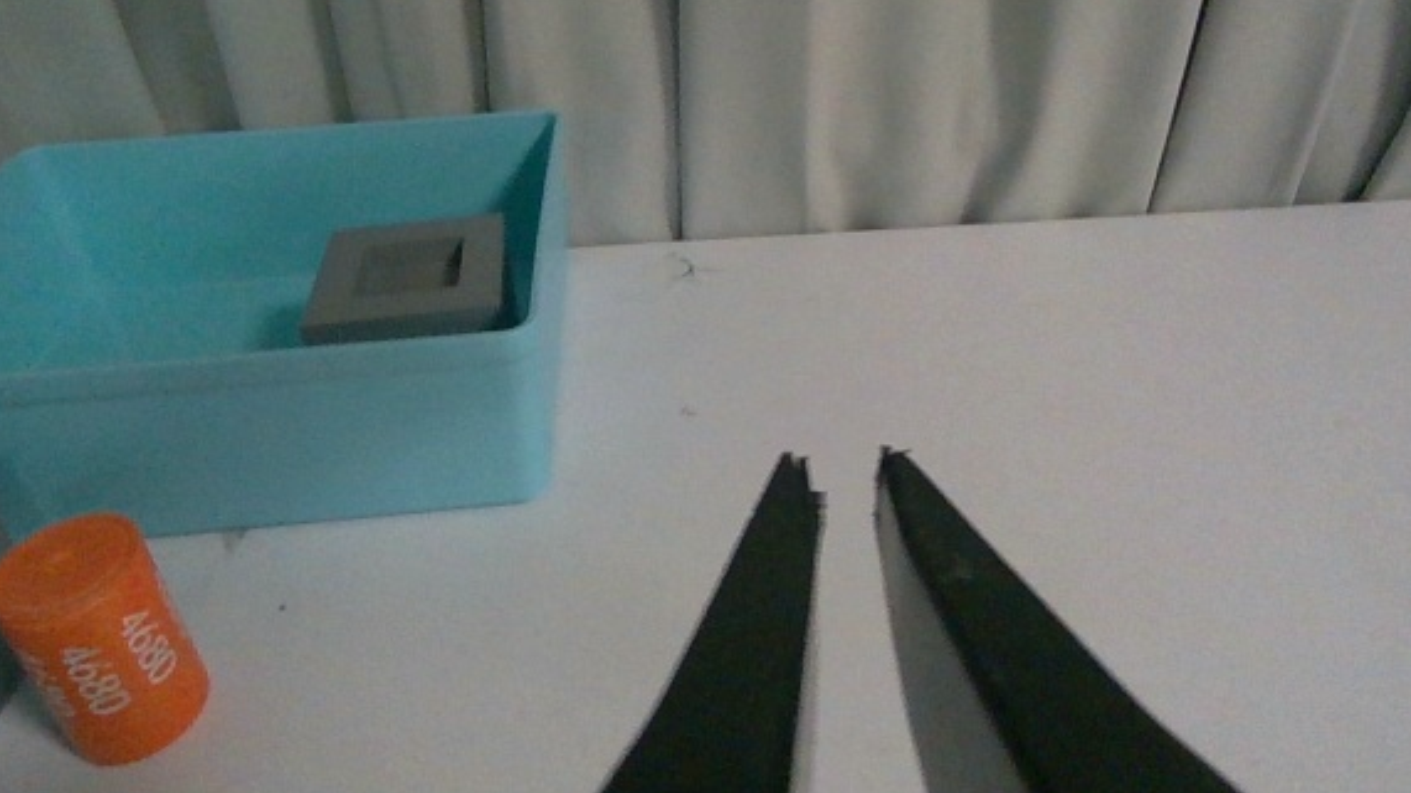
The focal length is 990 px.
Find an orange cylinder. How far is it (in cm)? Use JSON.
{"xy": [75, 599], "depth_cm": 31.7}
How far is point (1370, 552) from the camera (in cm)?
42.1
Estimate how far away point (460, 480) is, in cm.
44.3
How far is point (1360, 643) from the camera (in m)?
0.383
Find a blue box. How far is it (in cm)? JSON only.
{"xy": [154, 327], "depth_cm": 58.3}
